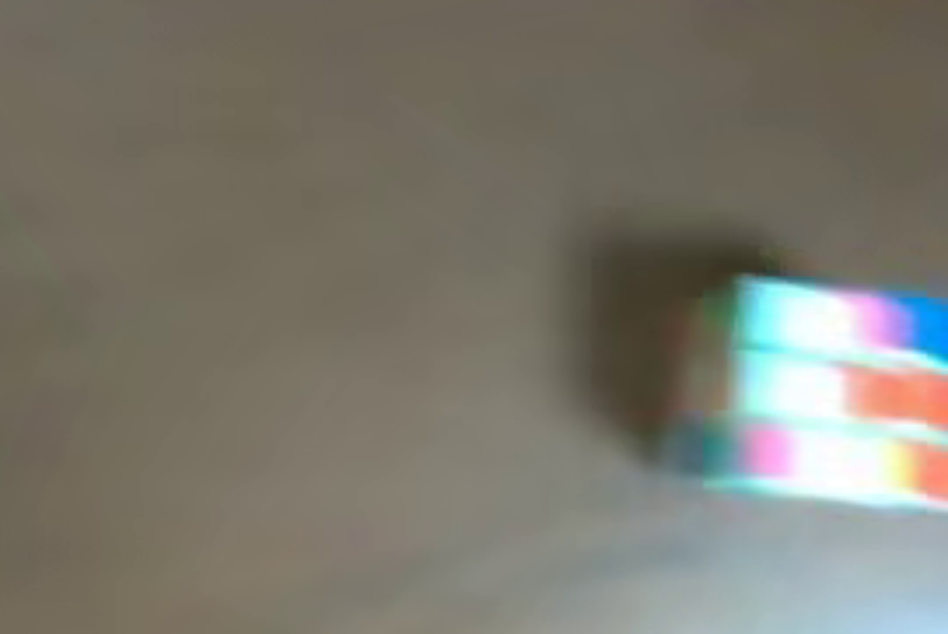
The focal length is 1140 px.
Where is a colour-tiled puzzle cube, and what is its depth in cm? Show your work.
Location: (830, 376)
Edge pixels: (819, 496), (843, 287)
Apparent span = sqrt((843 - 819)^2 + (496 - 287)^2) = 210 px
Real span ≈ 5.7 cm
Distance from the camera = focal length * real span / apparent span = 1140 * 5.7 / 210 = 30.9 cm
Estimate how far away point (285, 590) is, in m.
0.355
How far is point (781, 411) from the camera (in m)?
0.305
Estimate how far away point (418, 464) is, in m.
0.357
